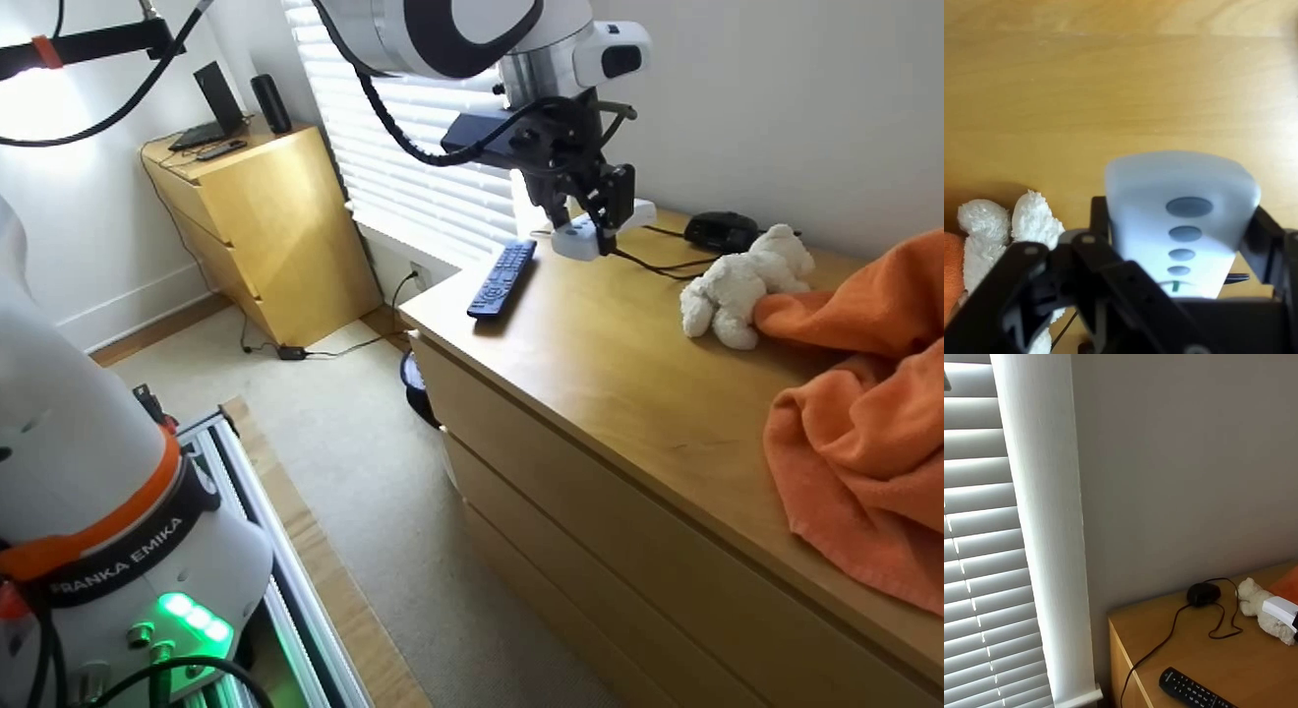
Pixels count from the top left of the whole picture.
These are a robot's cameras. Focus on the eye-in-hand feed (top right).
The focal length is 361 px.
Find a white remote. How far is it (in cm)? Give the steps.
Location: (1181, 219)
Edges: (1111, 221), (1246, 226)
Size in the image = sqrt((1246 - 1111)^2 + (226 - 221)^2) = 135 px
Actual size ≈ 5.5 cm
Distance = focal length * actual size / size in the image = 361 * 5.5 / 135 = 14.7 cm
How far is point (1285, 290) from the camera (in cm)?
9.4
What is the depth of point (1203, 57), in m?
0.259
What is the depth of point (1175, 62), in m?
0.261
